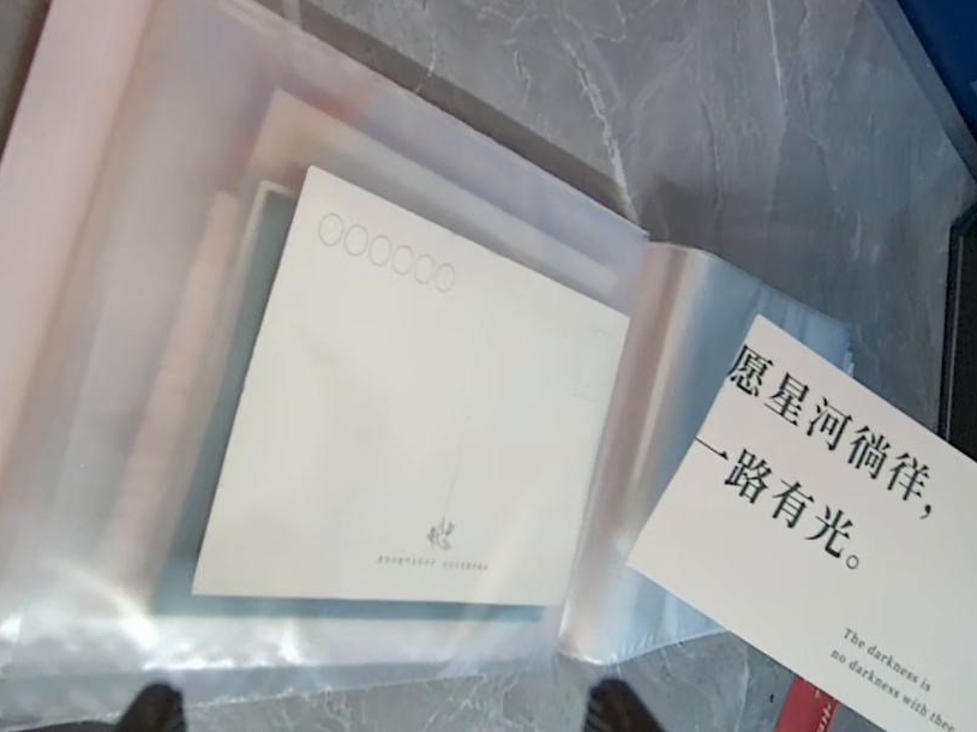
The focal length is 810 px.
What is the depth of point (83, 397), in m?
0.17
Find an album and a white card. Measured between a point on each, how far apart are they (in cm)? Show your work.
Album: at (15, 261), depth ≈ 16.0 cm
White card: at (849, 523), depth ≈ 28.2 cm
Difference across the image ≈ 25.0 cm
Depth difference = 28.2 − 16.0 = 12.2 cm
Distance = √(difference across the image² + depth difference²) = √(25.0² + 12.2²) = 27.8 cm
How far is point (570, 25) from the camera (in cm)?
26.4
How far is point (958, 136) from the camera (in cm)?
54.8
